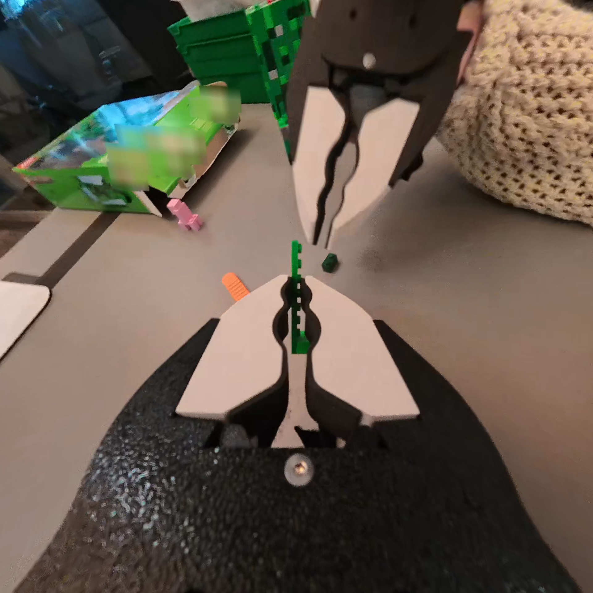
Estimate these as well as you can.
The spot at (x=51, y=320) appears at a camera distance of 11.9in.
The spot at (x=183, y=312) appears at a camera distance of 10.1in.
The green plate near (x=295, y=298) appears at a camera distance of 5.3in.
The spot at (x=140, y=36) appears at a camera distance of 37.1in.
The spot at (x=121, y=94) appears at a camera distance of 102.7in.
